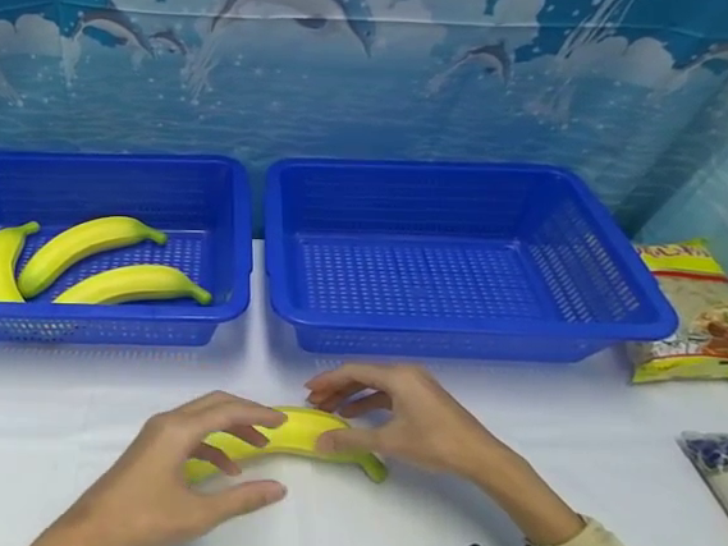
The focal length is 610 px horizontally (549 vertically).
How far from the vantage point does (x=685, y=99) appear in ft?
2.315

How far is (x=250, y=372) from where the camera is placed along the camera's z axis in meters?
0.606

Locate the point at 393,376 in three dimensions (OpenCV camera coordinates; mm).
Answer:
(20, 89, 507)

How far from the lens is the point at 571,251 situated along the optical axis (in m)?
0.732

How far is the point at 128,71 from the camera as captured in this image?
0.564 meters

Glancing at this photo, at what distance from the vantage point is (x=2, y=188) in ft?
2.109

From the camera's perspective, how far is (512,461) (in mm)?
487

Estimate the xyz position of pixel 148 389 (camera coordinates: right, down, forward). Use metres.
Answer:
(-0.208, 0.129, 0.575)

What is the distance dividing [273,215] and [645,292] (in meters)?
0.341

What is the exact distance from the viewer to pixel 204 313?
1.851 ft

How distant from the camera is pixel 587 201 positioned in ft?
2.364

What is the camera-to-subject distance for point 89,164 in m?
0.680

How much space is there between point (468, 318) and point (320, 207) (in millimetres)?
213

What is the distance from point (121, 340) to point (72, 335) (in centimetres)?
5.0

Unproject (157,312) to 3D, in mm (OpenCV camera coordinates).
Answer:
(-205, 46, 589)
